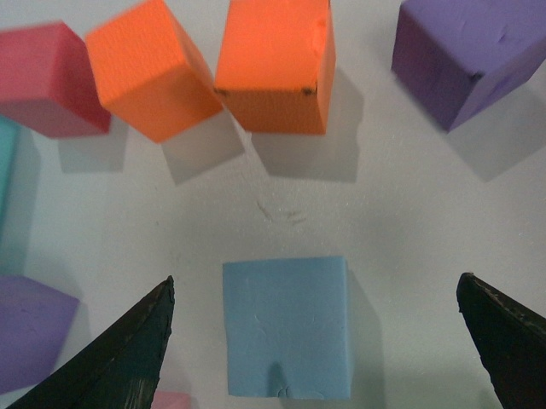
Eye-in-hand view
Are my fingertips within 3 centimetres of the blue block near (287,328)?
No
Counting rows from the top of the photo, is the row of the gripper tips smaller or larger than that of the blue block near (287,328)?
Smaller
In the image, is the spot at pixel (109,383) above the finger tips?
No
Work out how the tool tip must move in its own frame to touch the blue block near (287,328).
0.2 centimetres left / 5.4 centimetres down / 3.0 centimetres forward
